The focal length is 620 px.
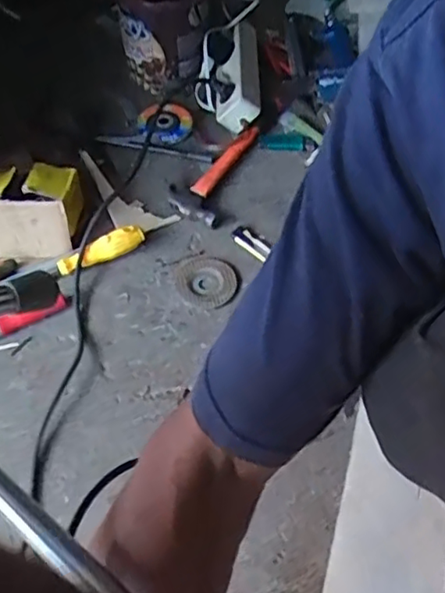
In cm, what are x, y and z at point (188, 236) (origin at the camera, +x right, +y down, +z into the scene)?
(-4.4, -7.8, 80.1)

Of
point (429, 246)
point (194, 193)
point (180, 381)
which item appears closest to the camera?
point (429, 246)

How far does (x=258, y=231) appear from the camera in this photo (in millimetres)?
798

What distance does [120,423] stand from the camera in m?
0.648

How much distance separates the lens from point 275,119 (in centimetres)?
92.3

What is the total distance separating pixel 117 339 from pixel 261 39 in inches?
23.52

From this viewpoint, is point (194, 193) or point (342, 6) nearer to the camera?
point (194, 193)

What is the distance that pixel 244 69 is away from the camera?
953mm

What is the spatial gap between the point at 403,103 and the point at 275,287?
0.104 meters

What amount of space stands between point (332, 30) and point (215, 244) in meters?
0.512

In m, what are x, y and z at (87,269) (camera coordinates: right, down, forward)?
(-0.164, -0.033, 0.761)

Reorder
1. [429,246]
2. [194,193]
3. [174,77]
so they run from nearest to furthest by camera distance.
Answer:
[429,246]
[194,193]
[174,77]

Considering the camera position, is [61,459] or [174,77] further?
[174,77]

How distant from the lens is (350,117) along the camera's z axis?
0.269m

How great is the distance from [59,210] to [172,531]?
51.9 cm

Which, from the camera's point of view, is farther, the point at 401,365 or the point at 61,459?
the point at 61,459

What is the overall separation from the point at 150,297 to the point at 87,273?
0.085 metres

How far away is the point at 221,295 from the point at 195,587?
1.461 feet

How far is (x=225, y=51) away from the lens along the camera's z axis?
3.121ft

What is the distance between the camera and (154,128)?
89.8cm

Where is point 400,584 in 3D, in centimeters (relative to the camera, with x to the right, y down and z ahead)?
(16.1, 26.0, 54.7)

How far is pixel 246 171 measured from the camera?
87.3cm

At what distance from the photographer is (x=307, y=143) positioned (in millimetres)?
899
